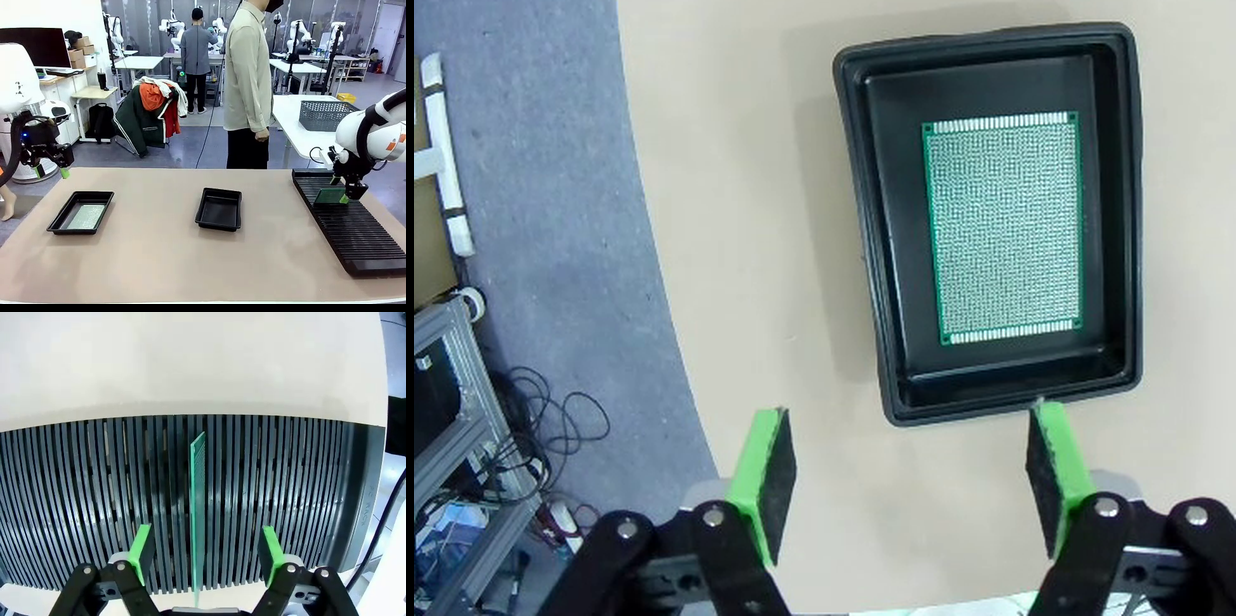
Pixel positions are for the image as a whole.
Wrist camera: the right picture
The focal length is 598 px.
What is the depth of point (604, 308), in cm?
121.3
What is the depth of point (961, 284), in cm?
31.2
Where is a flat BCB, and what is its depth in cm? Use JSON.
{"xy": [1006, 226], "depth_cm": 30.3}
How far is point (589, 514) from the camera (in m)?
1.393
